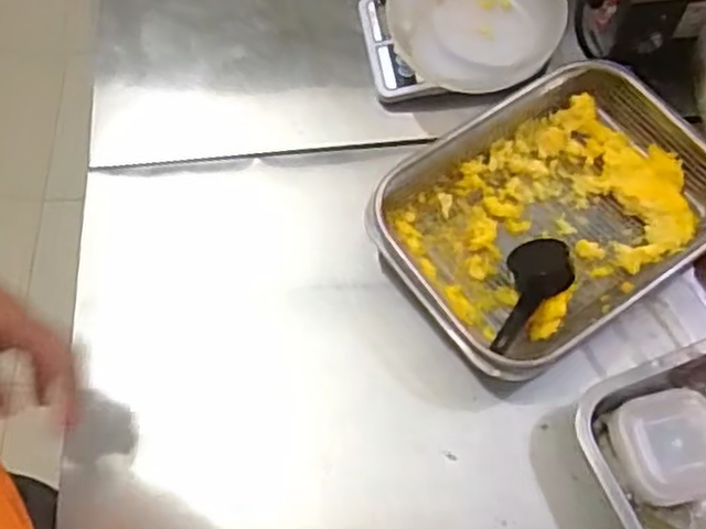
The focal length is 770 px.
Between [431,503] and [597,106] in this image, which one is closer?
[431,503]

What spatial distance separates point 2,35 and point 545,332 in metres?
2.10

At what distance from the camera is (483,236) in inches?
28.47

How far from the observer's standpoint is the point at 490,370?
63.2 centimetres

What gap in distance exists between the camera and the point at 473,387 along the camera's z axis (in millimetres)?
735

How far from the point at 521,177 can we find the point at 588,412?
9.16 inches

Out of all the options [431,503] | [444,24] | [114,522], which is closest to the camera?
[431,503]

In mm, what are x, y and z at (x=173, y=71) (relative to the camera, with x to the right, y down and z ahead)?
(-195, -210, 820)

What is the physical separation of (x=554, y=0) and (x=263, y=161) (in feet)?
1.09

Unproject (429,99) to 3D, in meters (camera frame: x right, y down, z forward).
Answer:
(0.080, -0.173, 0.797)

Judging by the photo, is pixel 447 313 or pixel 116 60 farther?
pixel 116 60

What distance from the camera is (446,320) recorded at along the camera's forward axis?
659 millimetres

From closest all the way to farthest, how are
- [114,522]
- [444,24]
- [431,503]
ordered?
[431,503] → [114,522] → [444,24]

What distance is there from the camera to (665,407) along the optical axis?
628 millimetres

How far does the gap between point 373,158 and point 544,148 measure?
0.552ft

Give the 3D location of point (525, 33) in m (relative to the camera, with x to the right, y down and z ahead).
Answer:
(0.173, -0.232, 0.763)

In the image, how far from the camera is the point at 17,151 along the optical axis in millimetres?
2200

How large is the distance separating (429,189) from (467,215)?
0.142 ft

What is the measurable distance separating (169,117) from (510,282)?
0.40 m

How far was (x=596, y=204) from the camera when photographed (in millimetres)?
737

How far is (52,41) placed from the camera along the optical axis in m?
2.24

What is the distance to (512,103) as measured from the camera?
72.4 cm

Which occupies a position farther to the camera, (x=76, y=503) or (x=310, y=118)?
(x=310, y=118)
